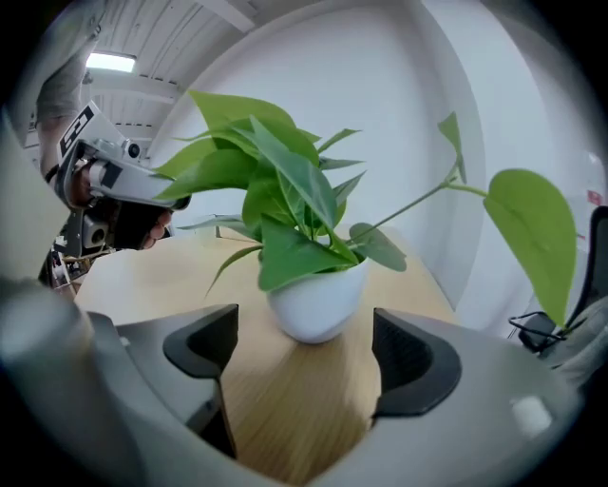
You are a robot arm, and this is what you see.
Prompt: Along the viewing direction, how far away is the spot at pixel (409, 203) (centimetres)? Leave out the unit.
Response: 61.2

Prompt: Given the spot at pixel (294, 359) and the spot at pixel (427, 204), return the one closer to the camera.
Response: spot at pixel (294, 359)

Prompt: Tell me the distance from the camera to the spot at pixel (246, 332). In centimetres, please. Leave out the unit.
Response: 15.1

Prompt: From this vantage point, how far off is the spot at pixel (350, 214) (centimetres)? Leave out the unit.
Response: 76.1

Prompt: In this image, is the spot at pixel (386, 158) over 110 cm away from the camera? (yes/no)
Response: no

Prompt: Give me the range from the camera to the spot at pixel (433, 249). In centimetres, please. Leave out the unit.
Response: 59.8

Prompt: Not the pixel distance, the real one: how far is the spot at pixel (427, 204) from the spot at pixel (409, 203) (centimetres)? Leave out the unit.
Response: 9.3

